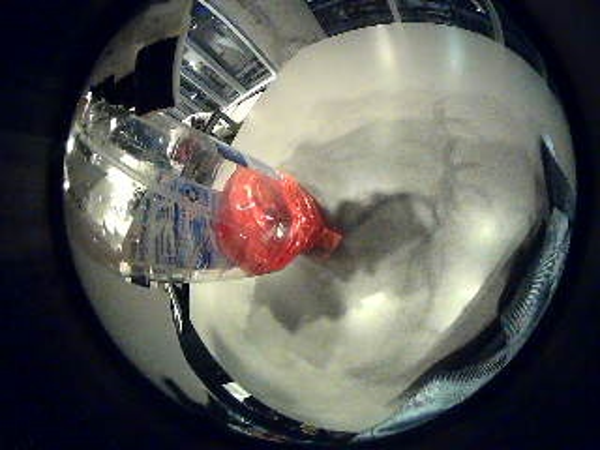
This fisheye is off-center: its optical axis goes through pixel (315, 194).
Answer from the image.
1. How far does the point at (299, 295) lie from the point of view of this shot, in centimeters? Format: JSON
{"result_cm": 10.5}
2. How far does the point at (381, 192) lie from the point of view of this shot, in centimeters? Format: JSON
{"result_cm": 10.8}
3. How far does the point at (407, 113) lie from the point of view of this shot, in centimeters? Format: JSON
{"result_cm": 12.0}
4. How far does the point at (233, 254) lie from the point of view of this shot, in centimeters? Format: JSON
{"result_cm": 5.0}
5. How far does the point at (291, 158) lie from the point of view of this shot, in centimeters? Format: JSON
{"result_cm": 17.6}
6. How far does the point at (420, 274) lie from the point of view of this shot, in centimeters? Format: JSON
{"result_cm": 7.2}
